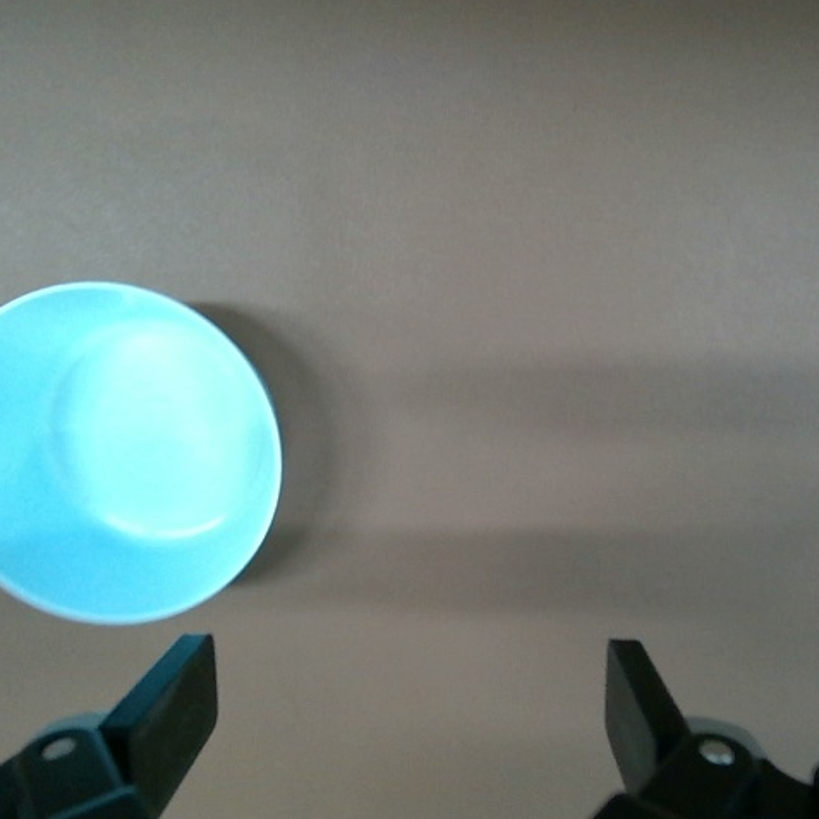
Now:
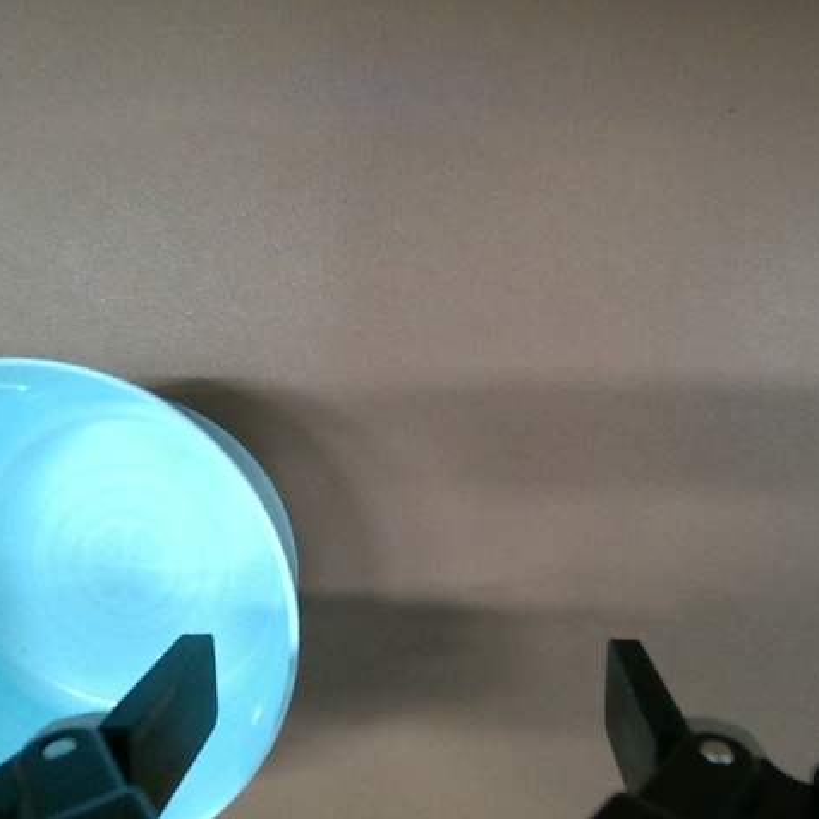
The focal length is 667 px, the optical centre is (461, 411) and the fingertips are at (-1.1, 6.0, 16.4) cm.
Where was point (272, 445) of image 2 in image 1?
[261, 350]
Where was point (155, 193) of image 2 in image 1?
[168, 169]
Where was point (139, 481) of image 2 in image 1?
[167, 375]
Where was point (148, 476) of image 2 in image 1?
[173, 372]
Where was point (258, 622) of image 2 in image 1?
[254, 468]
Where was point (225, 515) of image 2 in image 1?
[229, 399]
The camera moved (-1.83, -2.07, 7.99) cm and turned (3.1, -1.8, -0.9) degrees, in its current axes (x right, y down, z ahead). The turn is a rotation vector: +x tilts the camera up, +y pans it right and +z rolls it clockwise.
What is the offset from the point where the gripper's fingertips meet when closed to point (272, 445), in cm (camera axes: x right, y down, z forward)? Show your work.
In image 1: (261, 350)
Lens distortion: small
Corrected for the turn = (261, 350) rotated by (-3.1, 1.8, 0.9) degrees = (285, 384)
Shift in y = 384 - 445 = -61 px
Pixels from centre = 384 - 411 = -27 px
Depth = (focal length * move down - pixels from centre * move ahead) / shift = (667 * (-2.07) - (-27) * 7.99) / (-61) = (-1380.69 - (-215.73)) / (-61) = -1164.96 / (-61) = 19.1 cm
Right of the camera = (x - centre x) * depth / focal length = (272 - 461) * 19.1 / 667 = -5.4 cm
Down from the camera = (y - centre y) * depth / focal length = (445 - 411) * 19.1 / 667 = 1.0 cm
Offset = (right, down, depth) - fingertips = (-5.4, 1.0, 19.1) - (-1.1, 6.0, 16.4) = (-4.3, -5.0, 2.7) cm
Between the fingers? no
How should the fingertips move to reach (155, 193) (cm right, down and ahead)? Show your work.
In image 1: (168, 169)
Lens distortion: small
Corrected for the turn = (168, 169) rotated by (-3.1, 1.8, 0.9) degrees = (201, 208)
Shift in x = 201 - 155 = 46 px
Pixels from centre = 201 - 461 = -260 px
Depth = (focal length * move right - pixels from centre * move ahead) / shift = (667 * (-1.83) - (-260) * 7.99) / 46 = (-1220.61 - (-2077.4)) / 46 = 856.79 / 46 = 18.6 cm
Right of the camera = (x - centre x) * depth / focal length = (155 - 461) * 18.6 / 667 = -8.5 cm
Down from the camera = (y - centre y) * depth / focal length = (193 - 411) * 18.6 / 667 = -6.1 cm
Offset = (right, down, depth) - fingertips = (-8.5, -6.1, 18.6) - (-1.1, 6.0, 16.4) = (-7.4, -12.1, 2.2) cm
Between the fingers? no
